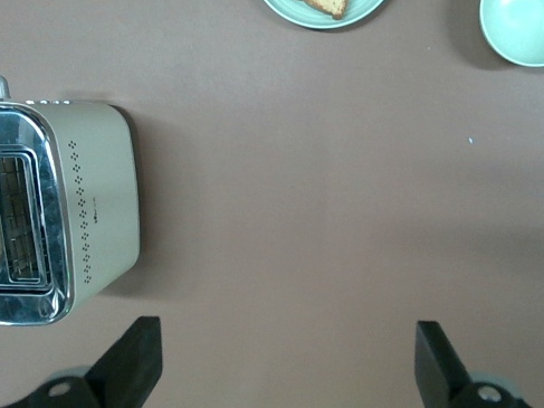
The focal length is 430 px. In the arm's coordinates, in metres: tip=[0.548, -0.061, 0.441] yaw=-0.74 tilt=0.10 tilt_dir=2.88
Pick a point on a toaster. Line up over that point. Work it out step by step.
Toaster: pixel (50, 210)
Spot straight below the gripper: (338, 181)
Error right in the image: about -0.302 m
Error up in the image: about -0.005 m
Image right, in the arm's axes = (cos(yaw), sin(yaw)) = (cos(-0.74), sin(-0.74)) = (0.738, -0.674)
Image up, in the arm's axes = (-sin(yaw), cos(yaw)) = (0.674, 0.738)
Move = error right * image right + error up * image up = -0.302 * (0.738, -0.674) + (-0.005) * (0.674, 0.738) = (-0.226, 0.200) m
Goal = tip + move = (0.548, -0.061) + (-0.226, 0.200) = (0.322, 0.139) m
Length of the move = sqrt((-0.226)^2 + 0.200^2) = 0.302 m
Lined up already (within 0.02 m)? 0.302 >= 0.02, so no
